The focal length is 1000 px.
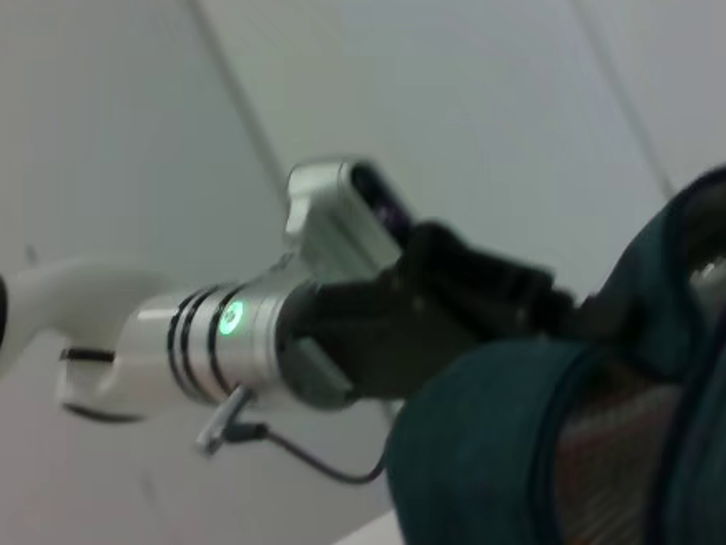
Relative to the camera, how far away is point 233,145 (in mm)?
1445

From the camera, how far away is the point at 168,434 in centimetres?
139.0

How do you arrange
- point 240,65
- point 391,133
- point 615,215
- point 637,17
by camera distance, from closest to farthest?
point 637,17
point 615,215
point 391,133
point 240,65

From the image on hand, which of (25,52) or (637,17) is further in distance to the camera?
(25,52)

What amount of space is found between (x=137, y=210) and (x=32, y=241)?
14.9 centimetres

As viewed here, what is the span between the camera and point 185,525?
54.53 inches

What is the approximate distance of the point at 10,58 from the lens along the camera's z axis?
1.407 meters

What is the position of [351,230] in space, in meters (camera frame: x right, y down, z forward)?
(-0.006, -0.021, 0.497)

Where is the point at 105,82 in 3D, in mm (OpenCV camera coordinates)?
(-366, -271, 1424)

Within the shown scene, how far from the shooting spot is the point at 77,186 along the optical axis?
141.4cm

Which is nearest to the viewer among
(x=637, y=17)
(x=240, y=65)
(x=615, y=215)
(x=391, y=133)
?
(x=637, y=17)

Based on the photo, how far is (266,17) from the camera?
1.215 meters

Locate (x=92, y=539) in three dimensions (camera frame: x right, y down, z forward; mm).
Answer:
(-363, 357, 1362)

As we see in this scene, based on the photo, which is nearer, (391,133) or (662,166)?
(662,166)

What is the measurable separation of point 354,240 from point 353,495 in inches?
38.86

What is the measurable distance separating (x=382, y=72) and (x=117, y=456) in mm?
688

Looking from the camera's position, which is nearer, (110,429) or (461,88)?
(461,88)

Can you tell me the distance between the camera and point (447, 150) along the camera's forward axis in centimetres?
94.7

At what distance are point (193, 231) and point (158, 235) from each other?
0.049 meters

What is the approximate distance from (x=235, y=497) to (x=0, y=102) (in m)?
0.640

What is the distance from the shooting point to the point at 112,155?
1422 mm

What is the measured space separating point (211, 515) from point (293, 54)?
640 mm

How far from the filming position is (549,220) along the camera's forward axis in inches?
33.75
